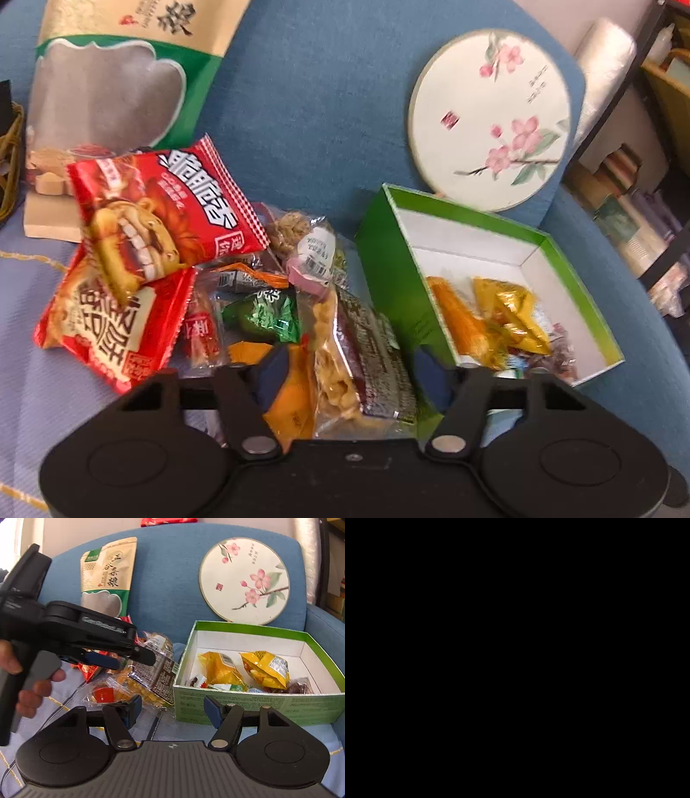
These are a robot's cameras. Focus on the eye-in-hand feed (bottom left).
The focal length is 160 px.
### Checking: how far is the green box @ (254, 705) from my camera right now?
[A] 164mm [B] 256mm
A

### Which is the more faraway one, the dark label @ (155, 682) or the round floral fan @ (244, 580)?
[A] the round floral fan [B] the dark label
A

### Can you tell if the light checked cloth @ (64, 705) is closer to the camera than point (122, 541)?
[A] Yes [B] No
A

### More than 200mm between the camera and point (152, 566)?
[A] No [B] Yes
B

